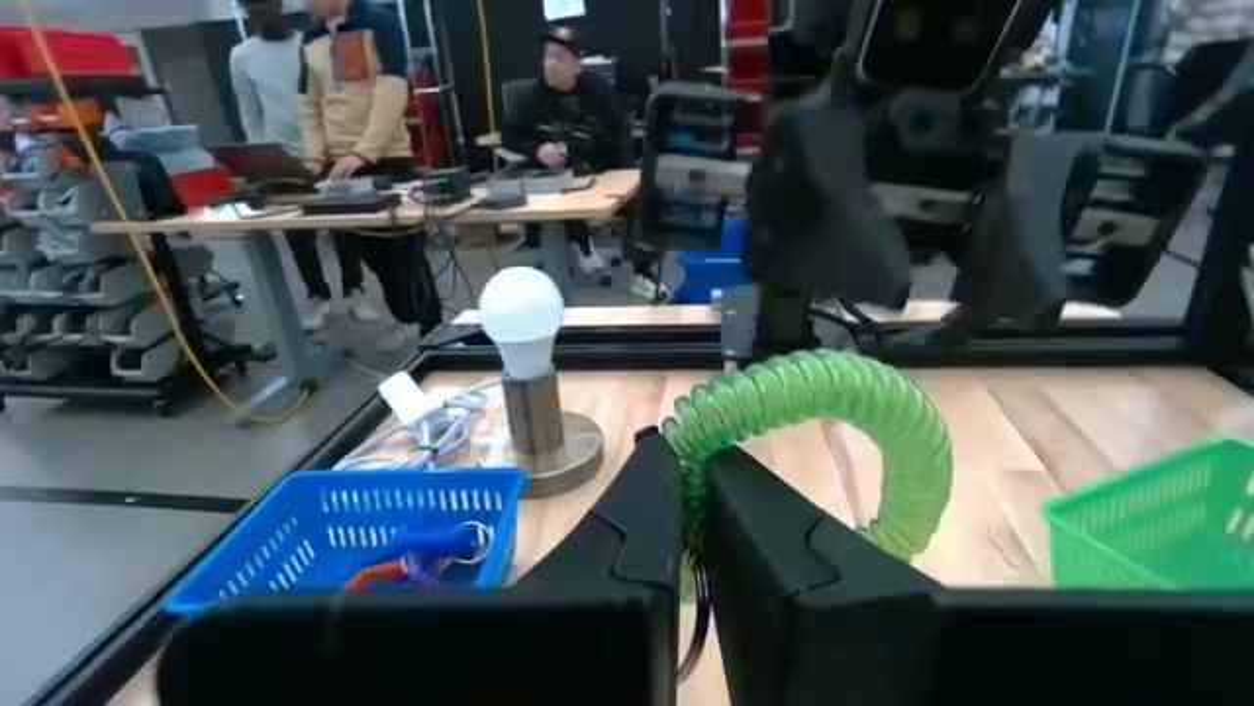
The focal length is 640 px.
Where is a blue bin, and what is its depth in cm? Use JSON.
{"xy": [336, 540], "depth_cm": 40.1}
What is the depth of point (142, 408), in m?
2.528
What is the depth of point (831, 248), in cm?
18.3
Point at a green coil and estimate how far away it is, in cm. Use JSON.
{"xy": [690, 450], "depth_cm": 9.7}
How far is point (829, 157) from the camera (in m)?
0.190
